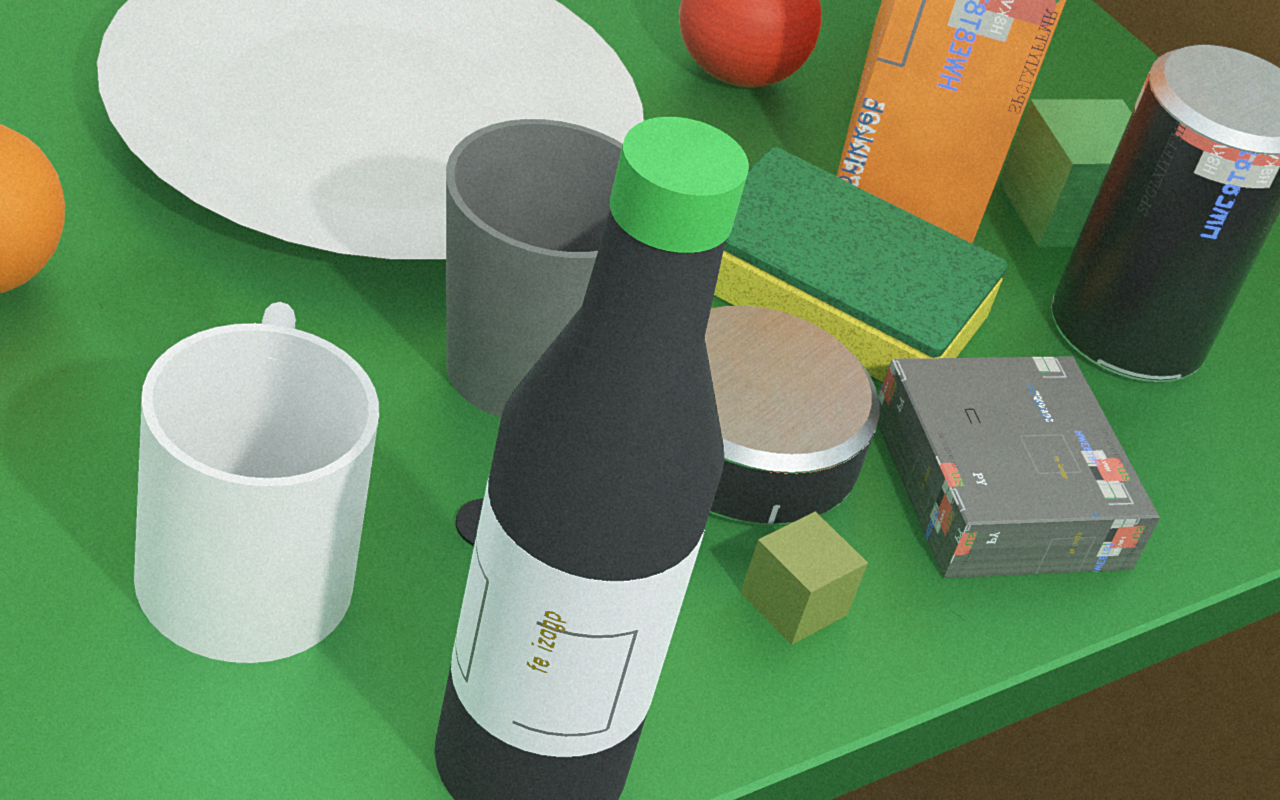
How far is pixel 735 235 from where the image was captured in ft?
2.635

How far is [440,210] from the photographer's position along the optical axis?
0.817 meters

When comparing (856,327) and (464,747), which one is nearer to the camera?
(464,747)

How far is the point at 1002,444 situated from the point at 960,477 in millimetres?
27

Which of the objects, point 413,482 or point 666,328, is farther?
point 413,482

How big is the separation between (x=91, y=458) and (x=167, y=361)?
0.090 metres

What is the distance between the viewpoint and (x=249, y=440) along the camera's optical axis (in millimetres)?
670

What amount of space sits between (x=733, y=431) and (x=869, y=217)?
0.509 feet

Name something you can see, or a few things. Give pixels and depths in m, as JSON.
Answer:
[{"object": "cup", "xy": [505, 275], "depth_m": 0.693}, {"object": "can", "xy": [786, 415], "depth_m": 0.724}]

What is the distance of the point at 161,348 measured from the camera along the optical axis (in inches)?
29.09

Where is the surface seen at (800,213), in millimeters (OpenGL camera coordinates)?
(63, 74, -822)

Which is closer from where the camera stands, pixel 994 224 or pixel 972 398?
pixel 972 398

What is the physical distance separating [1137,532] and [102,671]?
356 mm

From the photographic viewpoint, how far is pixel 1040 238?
885 millimetres

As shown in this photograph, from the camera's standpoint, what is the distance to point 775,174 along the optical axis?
0.838m

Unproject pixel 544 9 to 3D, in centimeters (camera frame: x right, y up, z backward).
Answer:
(-4.2, 17.2, -91.6)

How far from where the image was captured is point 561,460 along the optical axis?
523 millimetres

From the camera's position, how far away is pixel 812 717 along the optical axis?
26.48 inches
